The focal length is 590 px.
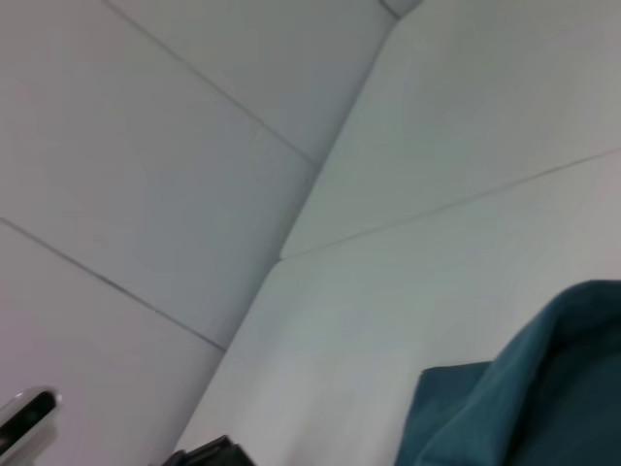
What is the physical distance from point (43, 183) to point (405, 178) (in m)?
0.53

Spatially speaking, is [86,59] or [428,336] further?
[86,59]

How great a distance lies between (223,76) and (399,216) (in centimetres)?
49.7

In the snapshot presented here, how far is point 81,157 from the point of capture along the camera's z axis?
0.91m

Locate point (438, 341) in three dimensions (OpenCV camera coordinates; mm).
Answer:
(106, 92, 512)

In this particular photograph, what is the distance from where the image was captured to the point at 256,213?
41.15 inches

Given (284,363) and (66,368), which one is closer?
(284,363)

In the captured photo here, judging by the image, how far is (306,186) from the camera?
110.2 cm

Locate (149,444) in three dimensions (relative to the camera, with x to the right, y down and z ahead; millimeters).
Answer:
(-255, 321, 912)

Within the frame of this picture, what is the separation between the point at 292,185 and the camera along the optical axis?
1.09m

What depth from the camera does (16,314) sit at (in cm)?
84.0

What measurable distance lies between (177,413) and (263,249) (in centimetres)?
30.4

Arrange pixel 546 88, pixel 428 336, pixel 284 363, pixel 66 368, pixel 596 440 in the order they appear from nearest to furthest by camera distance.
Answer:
pixel 596 440, pixel 428 336, pixel 546 88, pixel 284 363, pixel 66 368

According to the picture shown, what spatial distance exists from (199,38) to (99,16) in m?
0.17

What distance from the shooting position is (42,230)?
0.87 metres

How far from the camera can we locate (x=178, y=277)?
0.96 meters

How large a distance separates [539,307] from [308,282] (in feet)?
1.42

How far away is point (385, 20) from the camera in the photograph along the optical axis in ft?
4.01

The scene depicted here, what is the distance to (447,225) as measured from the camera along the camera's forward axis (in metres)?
0.61

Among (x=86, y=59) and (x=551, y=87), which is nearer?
(x=551, y=87)

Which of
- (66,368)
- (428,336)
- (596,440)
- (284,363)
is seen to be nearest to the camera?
(596,440)

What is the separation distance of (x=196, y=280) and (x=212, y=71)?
366 millimetres

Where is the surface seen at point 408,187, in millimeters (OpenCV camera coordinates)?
(116, -60, 736)
